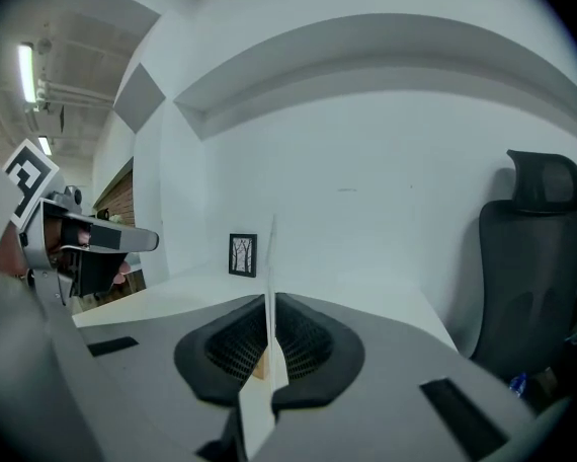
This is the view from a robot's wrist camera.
How far away from the viewer does the surface at (203, 277) sit, in cm?
51.1 cm
How far away from the viewer does the surface at (163, 141) sit, in cm?
40.9 cm
How far away from the viewer does the surface at (265, 83) sit, in cm?
41.9 cm
